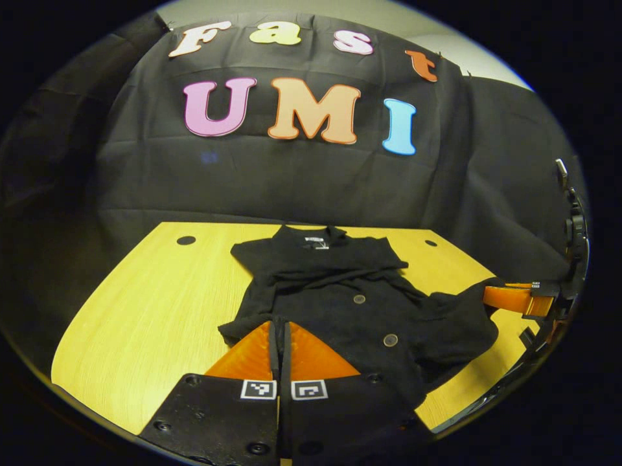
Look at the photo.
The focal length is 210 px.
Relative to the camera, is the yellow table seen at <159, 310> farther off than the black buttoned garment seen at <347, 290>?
no

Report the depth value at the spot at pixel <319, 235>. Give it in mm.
Its depth is about 572 mm.

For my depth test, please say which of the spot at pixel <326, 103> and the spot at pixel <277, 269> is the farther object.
Farther: the spot at pixel <326, 103>

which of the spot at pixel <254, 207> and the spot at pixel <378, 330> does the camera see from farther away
The spot at pixel <254, 207> lies farther out.

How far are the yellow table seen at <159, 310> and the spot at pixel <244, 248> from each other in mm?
About 241 mm.

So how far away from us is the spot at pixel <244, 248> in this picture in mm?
Its depth is about 434 mm.

